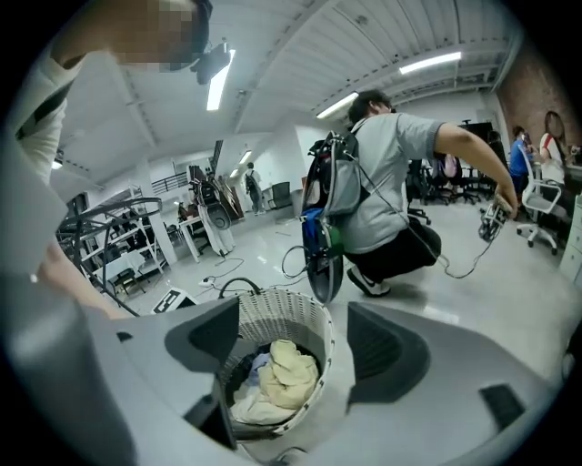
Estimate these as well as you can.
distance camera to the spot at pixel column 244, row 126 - 3.064 m
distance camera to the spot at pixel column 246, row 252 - 2.047 m
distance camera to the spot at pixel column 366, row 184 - 0.499 m
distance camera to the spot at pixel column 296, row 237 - 2.140 m
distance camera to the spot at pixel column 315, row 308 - 0.331 m
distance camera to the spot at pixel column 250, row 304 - 0.407 m
